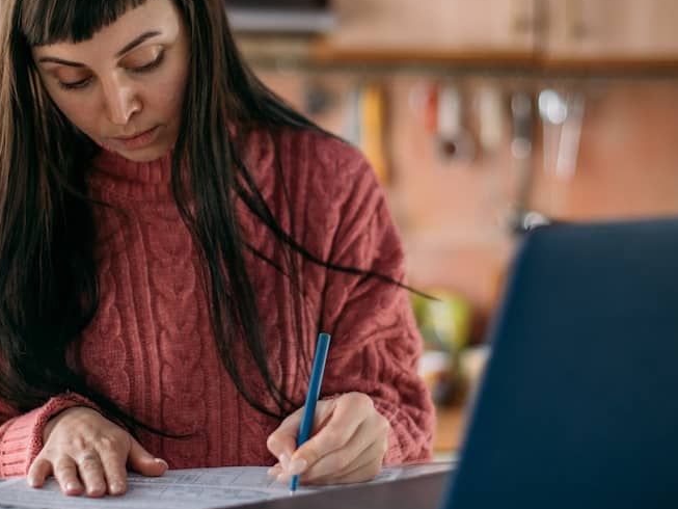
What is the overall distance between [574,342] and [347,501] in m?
0.29

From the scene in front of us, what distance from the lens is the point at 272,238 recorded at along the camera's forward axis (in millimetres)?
1146

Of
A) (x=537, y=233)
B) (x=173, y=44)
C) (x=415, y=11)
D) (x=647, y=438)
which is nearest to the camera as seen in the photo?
(x=537, y=233)

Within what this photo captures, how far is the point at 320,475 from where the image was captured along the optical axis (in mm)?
859

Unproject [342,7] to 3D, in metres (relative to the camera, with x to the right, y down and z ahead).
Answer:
(0.01, -0.55, 2.52)

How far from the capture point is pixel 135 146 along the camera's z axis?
1072 mm

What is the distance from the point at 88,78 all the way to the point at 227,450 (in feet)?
1.28

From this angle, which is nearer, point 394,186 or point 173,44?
point 173,44

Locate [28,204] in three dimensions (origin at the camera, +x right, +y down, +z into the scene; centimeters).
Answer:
(-29, -5, 105)

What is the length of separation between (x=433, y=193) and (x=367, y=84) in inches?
13.1

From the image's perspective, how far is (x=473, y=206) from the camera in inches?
115

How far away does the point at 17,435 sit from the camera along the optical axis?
987 millimetres

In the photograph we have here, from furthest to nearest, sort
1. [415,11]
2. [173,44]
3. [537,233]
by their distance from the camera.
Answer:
1. [415,11]
2. [173,44]
3. [537,233]

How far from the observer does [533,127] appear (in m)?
2.90

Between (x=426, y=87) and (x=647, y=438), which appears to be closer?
(x=647, y=438)

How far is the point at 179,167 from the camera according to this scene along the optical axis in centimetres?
111

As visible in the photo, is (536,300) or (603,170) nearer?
(536,300)

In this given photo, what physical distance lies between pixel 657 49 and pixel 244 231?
1.82 metres

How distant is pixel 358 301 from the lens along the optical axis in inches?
44.3

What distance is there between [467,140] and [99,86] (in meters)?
1.95

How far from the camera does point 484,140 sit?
2878 mm

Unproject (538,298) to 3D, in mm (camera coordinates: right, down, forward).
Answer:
(91, 20, 525)

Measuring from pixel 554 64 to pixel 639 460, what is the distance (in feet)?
7.20
